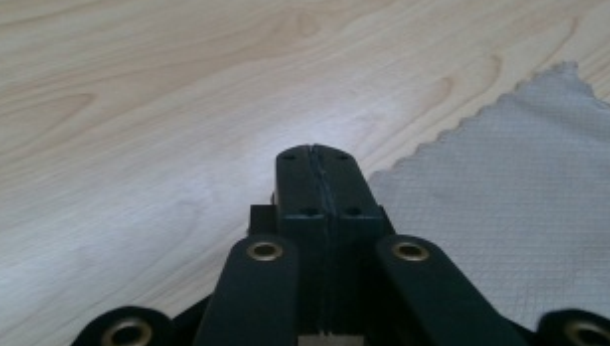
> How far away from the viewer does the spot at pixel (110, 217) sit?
152 mm
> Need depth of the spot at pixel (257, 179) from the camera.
170 mm
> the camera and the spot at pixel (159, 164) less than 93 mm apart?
No
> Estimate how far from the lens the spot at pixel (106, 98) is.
171 mm
